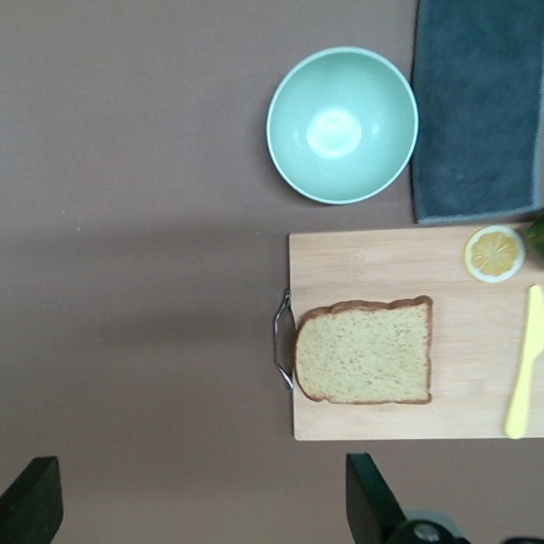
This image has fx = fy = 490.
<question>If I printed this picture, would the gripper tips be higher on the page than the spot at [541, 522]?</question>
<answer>Yes.</answer>
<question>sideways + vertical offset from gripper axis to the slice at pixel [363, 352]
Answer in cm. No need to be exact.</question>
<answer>Shift 15cm to the right and 5cm down.</answer>
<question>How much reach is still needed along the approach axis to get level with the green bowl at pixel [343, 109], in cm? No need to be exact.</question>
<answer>33cm or so.</answer>
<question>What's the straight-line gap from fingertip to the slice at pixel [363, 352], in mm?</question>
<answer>Around 379mm, I'd say.</answer>
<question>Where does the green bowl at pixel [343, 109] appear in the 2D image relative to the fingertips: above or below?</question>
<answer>In the 2D image, the green bowl at pixel [343, 109] is above the fingertips.</answer>
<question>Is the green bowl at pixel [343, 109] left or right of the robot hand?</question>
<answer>Confirmed: right.</answer>
